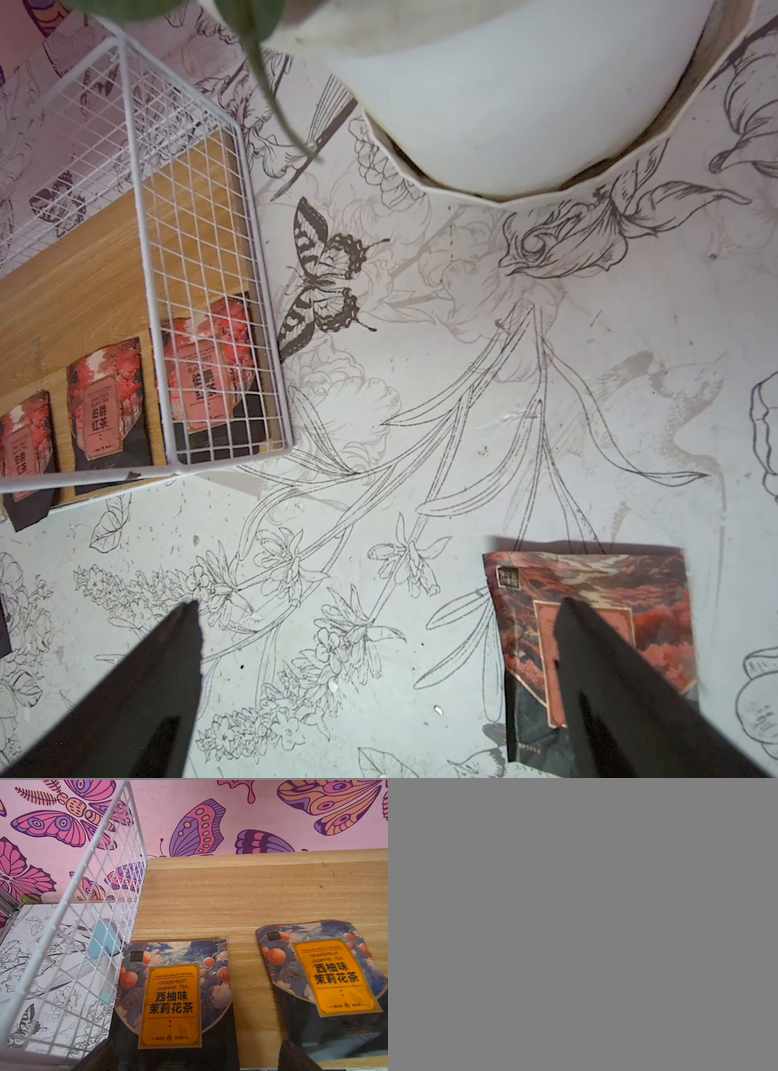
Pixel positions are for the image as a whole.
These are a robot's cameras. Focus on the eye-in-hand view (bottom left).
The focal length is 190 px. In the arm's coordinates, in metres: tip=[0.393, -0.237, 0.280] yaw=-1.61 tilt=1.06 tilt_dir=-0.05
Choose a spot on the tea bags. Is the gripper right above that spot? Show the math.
Tea bags: pixel (338, 981)
Where the gripper would land: (197, 1053)
Gap right in the picture ≈ 0.096 m
Gap up in the picture ≈ 0.039 m
Picture right, in the arm's axes = (cos(yaw), sin(yaw)) = (cos(-1.61), sin(-1.61)) = (-0.039, -0.999)
Picture up, in the arm's axes = (-sin(yaw), cos(yaw)) = (0.999, -0.039)
Move = gap right * picture right + gap up * picture up = 0.096 * (-0.039, -0.999) + 0.039 * (0.999, -0.039) = (0.035, -0.097) m
Target = tip + move = (0.393, -0.237) + (0.035, -0.097) = (0.428, -0.334) m
Length of the move = sqrt(0.035^2 + (-0.097)^2) = 0.103 m
Lined up (within 0.02 m)? 0.103 >= 0.02, so no
